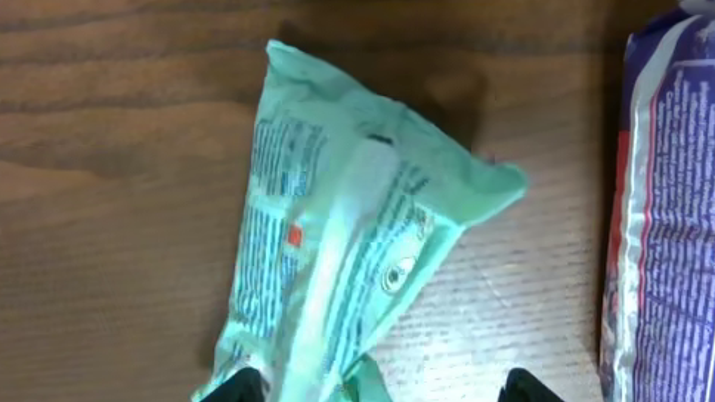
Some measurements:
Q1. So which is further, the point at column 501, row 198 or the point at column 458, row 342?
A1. the point at column 458, row 342

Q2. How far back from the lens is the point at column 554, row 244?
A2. approx. 0.150 meters

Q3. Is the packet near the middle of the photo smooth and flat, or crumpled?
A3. It is crumpled.

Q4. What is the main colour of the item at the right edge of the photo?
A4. It is mainly purple.

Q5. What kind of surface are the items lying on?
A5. A brown wood-grain surface

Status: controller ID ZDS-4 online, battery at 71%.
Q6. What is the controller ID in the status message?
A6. ZDS-4

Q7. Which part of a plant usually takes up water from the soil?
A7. The roots

